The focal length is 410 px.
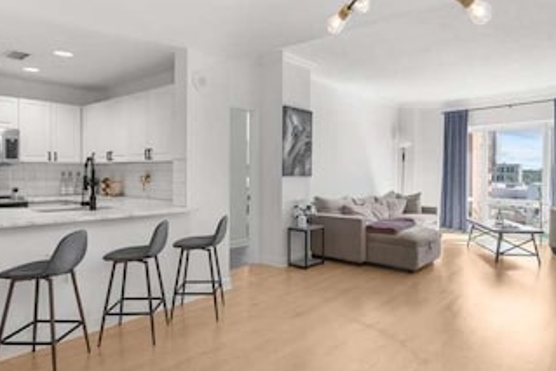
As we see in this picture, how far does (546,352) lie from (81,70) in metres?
5.45

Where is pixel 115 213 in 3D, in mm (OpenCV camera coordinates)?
(-1370, 231, 3584)

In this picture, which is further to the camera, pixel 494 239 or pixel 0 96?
pixel 494 239

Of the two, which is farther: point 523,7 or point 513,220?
point 513,220

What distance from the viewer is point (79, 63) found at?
4710mm

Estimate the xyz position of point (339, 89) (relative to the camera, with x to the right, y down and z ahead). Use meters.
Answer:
(1.12, -1.73, 7.27)

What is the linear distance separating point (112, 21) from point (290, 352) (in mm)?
3002

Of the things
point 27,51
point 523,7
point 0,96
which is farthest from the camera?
point 0,96

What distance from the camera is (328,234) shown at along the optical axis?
5710 millimetres

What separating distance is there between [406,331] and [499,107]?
5.96 metres

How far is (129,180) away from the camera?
557cm

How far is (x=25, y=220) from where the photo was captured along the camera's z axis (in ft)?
9.93

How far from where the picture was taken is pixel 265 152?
5.40 metres

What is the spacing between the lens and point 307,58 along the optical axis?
5.42 meters

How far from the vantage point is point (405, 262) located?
203 inches

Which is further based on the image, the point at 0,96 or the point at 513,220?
the point at 513,220

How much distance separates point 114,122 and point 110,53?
121 cm

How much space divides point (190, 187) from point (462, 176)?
19.7 ft

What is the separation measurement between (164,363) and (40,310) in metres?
1.09

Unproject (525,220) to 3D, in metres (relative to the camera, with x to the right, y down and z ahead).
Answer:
(4.65, 0.64, 7.45)

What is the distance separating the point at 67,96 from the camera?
600cm

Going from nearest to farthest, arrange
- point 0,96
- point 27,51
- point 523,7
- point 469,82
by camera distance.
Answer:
1. point 523,7
2. point 27,51
3. point 0,96
4. point 469,82

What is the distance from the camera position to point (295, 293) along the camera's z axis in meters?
4.32
